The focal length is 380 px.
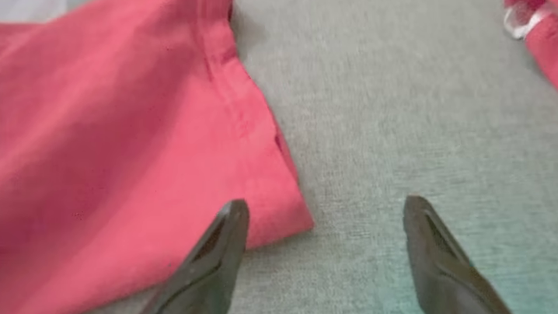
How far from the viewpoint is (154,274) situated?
12.8cm

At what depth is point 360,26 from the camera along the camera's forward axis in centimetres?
21.2

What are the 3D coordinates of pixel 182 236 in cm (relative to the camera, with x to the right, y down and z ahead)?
(-3.2, 2.7, 13.2)

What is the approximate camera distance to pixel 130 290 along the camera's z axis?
13.0 cm

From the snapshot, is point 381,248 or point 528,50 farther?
point 528,50

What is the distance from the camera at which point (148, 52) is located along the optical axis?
0.597 ft

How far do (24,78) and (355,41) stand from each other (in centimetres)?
16.2

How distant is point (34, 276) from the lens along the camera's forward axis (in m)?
0.14

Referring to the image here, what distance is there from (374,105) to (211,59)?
3.28 inches

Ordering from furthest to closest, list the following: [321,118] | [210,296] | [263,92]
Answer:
1. [263,92]
2. [321,118]
3. [210,296]

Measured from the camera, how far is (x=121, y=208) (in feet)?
0.49

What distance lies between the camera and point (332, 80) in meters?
0.18

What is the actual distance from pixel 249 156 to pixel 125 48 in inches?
3.20

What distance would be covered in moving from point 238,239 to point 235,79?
0.10 metres

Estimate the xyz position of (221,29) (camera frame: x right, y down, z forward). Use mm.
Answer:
(-29, -65, 204)

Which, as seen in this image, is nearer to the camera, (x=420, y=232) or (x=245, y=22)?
(x=420, y=232)

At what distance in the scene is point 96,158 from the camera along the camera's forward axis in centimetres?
15.5

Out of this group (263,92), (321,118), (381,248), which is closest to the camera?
(381,248)

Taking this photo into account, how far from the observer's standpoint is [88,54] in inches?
7.81

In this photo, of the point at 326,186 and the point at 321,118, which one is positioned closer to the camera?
the point at 326,186

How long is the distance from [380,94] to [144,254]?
11.6cm

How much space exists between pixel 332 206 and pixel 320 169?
0.060 feet

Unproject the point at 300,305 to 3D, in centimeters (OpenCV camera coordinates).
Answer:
(0.7, 4.7, 11.9)
